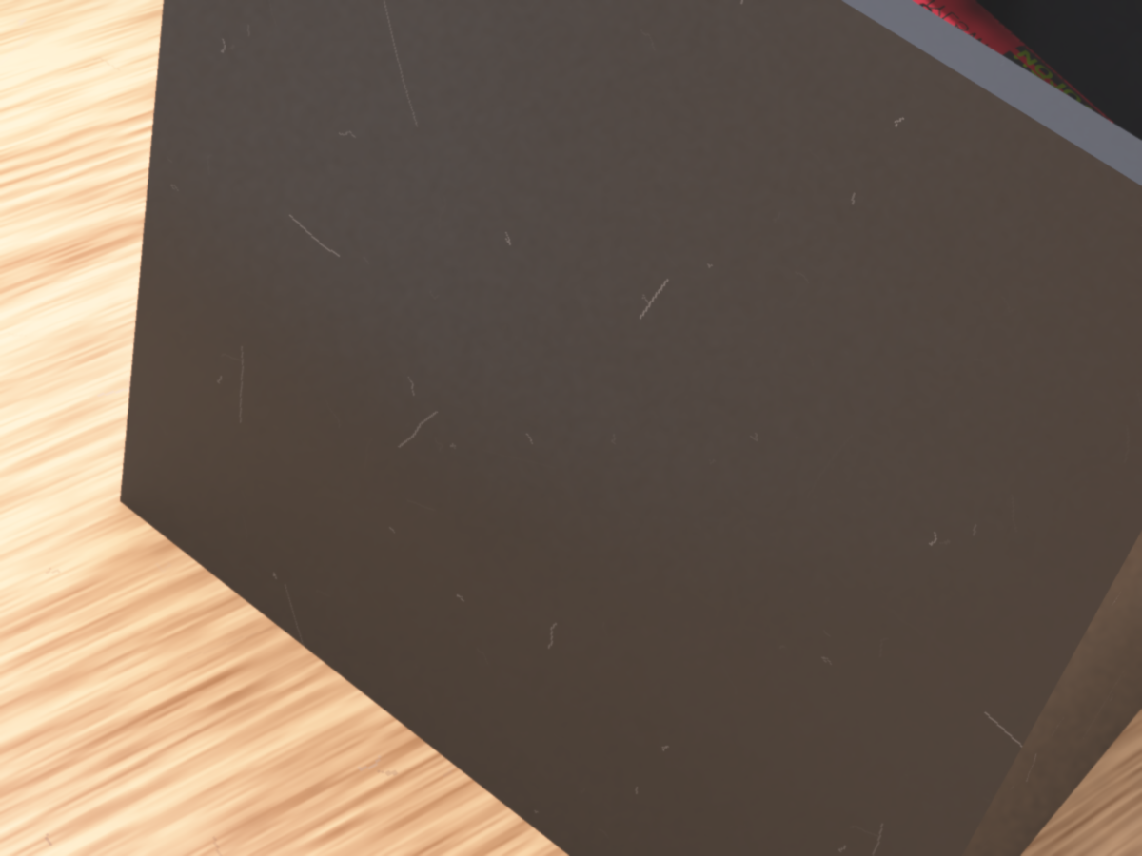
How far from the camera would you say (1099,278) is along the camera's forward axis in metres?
0.348

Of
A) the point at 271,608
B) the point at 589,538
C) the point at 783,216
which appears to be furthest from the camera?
the point at 271,608

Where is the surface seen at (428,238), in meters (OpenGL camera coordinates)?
(-0.025, 0.034, -0.435)

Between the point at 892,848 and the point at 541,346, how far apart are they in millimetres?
110

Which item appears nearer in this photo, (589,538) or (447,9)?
(447,9)

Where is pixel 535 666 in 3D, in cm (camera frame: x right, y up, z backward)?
(-0.7, -4.7, -48.1)

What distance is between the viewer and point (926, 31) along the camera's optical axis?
35.0cm

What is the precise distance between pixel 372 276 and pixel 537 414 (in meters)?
0.041

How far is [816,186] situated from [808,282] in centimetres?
1.8

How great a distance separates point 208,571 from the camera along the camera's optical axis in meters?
0.540

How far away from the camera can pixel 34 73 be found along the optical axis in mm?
640

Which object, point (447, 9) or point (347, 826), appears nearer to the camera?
point (447, 9)

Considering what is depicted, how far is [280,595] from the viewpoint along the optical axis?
527mm

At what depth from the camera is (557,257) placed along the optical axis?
0.417m

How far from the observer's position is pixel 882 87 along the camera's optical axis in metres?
0.355

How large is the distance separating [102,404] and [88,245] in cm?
5.3

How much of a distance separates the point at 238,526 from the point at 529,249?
13.2 cm

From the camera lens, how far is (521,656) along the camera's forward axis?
1.584 feet

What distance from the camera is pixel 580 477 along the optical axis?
0.443 m

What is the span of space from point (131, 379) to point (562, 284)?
137mm

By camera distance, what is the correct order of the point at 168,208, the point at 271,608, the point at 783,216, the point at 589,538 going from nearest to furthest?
the point at 783,216, the point at 589,538, the point at 168,208, the point at 271,608

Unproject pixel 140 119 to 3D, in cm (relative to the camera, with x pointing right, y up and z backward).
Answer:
(-11.1, 8.0, -63.6)
